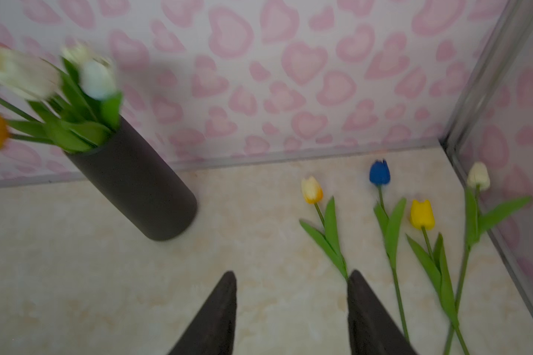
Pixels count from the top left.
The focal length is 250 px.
Suppose the gripper slides to the right. Is it moving away from the cream-orange tulip near (312,190)? (Y/N) -> N
Which way across the photo must the yellow tulip near (422,214) be dragged so that it reaches the cream-orange tulip near (312,190)? Answer right or left. -> left
